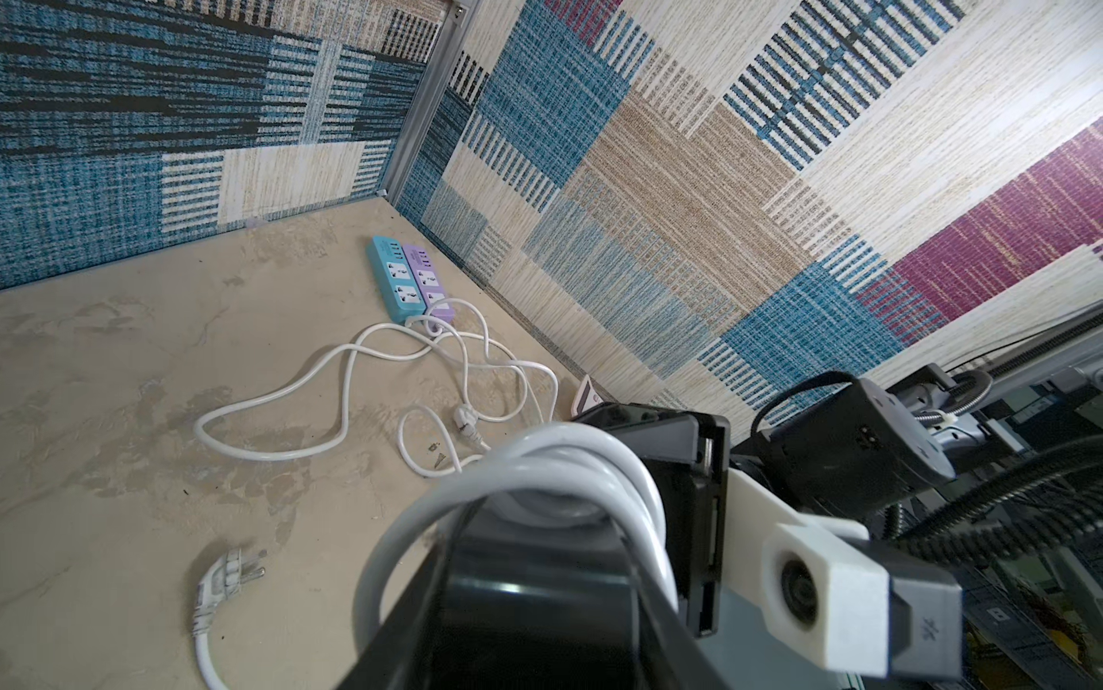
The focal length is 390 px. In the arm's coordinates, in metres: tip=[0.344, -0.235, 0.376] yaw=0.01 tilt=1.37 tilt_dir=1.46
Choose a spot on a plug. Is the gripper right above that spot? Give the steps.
Plug: at (230, 579)
Going straight down, the gripper lands at: (534, 553)
Offset right in the picture ≈ -0.080 m
Offset up in the picture ≈ 0.084 m (measured parallel to the ground, though from here the point appears below the landing spot)
Picture right, in the arm's axes = (cos(yaw), sin(yaw)) = (cos(0.01), sin(0.01)) = (1.000, 0.010)
Picture up, in the arm's axes = (-sin(yaw), cos(yaw)) = (-0.010, 1.000)
Move = offset right * picture right + offset up * picture up = -0.080 * (1.000, 0.010) + 0.084 * (-0.010, 1.000) = (-0.081, 0.083) m
Goal = tip + move = (0.344, -0.235) + (-0.081, 0.083) = (0.263, -0.152) m
Distance to move = sqrt((-0.081)^2 + 0.083^2) = 0.116 m
Lined up (within 0.02 m)? 0.116 >= 0.02, so no
